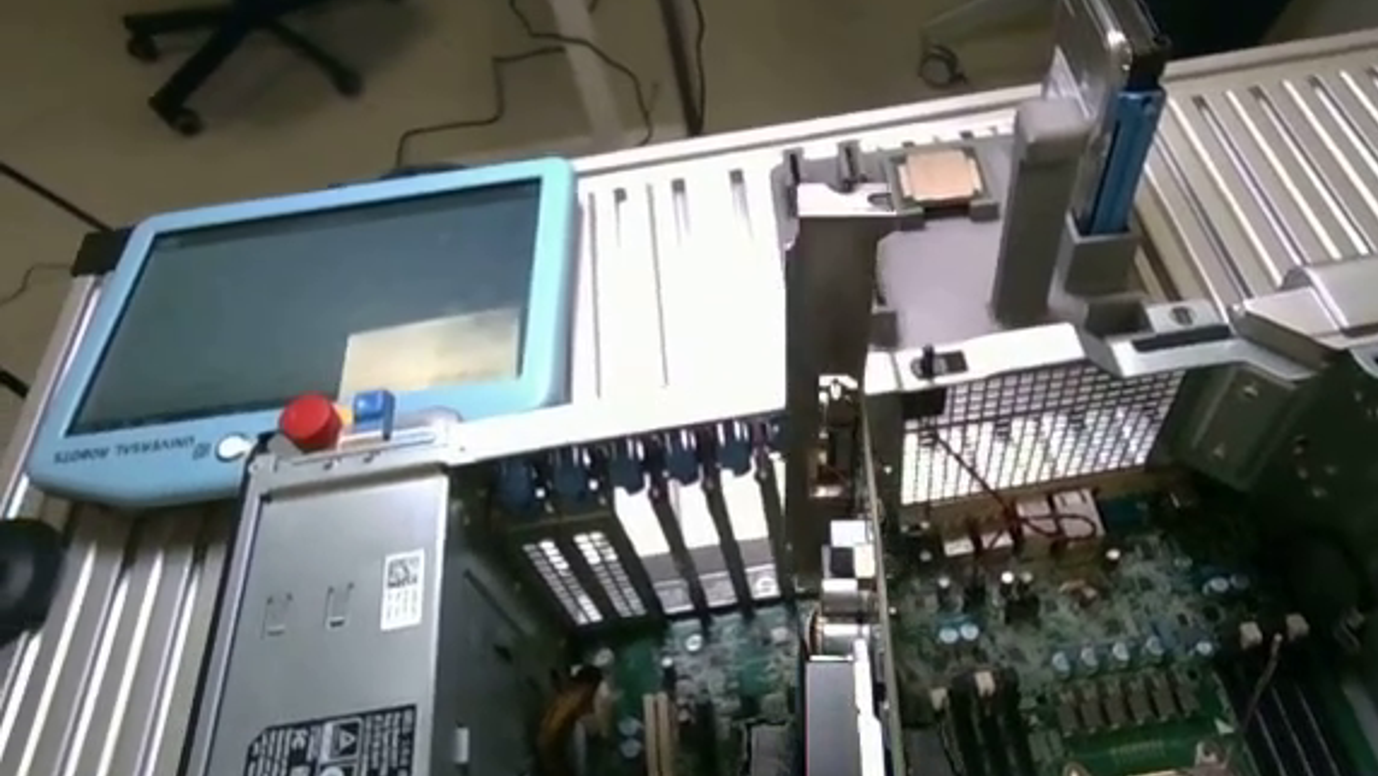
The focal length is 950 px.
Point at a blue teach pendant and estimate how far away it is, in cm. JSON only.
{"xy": [316, 324], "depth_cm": 55.8}
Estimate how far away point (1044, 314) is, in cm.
54.7
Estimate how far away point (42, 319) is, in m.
1.840
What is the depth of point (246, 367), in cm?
54.2
